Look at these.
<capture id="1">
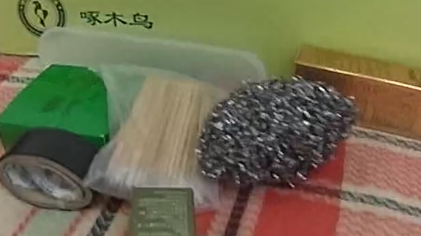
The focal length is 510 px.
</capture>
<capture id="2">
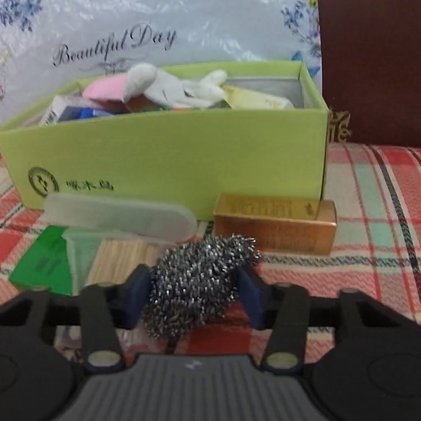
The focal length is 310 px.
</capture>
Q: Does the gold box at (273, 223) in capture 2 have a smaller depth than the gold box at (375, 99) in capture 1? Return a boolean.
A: True
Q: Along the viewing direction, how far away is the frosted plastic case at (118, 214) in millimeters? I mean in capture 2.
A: Around 232 mm.
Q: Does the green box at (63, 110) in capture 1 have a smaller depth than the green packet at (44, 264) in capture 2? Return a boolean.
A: False
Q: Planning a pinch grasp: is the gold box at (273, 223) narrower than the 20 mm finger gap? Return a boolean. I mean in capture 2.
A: False
